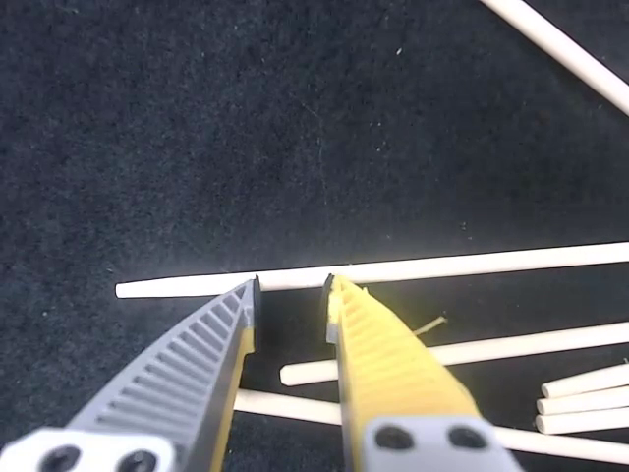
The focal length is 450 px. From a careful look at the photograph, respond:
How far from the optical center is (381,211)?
13.3cm

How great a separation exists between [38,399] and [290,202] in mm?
94

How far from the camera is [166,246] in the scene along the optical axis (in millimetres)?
131

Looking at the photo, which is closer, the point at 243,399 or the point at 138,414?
the point at 138,414

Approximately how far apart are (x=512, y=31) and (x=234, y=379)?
0.12 meters

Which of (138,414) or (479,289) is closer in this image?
(138,414)

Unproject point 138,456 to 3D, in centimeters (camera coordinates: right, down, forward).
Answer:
(-2.4, 3.3, 6.6)

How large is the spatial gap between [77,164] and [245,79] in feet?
0.18

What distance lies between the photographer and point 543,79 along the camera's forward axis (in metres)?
0.13

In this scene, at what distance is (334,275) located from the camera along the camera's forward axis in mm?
126

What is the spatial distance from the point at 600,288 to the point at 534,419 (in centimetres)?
4.5

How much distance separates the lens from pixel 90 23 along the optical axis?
12.9 centimetres

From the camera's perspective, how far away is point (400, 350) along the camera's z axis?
9.6cm

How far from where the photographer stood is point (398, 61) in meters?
0.13

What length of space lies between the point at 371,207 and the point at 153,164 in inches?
2.55

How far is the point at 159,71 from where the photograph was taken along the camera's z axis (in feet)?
0.42

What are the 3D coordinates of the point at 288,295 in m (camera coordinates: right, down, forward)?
(-0.005, 0.020, 0.134)

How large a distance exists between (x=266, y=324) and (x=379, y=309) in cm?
3.9

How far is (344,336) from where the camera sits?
101mm

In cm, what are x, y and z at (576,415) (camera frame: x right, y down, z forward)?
(8.4, 5.7, 13.7)
